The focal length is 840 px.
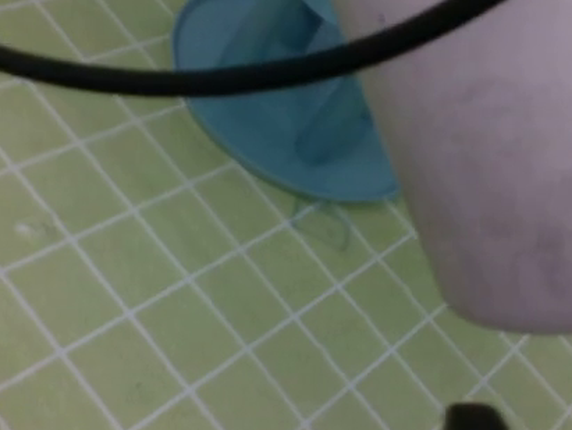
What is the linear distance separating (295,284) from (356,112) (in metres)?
0.116

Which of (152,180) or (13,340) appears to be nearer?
(13,340)

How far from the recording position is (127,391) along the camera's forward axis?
0.392m

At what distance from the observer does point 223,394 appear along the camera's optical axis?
0.415 m

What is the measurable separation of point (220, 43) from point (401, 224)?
0.548ft

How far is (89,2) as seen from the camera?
53.1 cm

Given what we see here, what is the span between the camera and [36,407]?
14.58 inches

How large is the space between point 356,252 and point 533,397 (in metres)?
0.140

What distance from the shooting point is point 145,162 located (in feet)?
1.555

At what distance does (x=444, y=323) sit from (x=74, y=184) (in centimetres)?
23.4

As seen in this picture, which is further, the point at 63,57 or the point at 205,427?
the point at 63,57

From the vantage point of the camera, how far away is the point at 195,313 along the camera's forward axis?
0.433 metres

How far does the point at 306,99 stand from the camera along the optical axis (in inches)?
22.03

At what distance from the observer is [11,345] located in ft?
1.250

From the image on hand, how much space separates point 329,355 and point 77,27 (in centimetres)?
25.0

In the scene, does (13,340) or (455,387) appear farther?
(455,387)

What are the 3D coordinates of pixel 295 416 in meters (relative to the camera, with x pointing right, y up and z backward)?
(0.005, -0.104, -0.429)

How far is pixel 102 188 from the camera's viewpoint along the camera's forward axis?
1.478 ft

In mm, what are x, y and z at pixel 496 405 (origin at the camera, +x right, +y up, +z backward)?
(124, -113, -497)

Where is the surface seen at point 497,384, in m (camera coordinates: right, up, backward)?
(0.127, -0.103, -0.506)

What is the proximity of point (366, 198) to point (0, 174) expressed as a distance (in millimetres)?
223
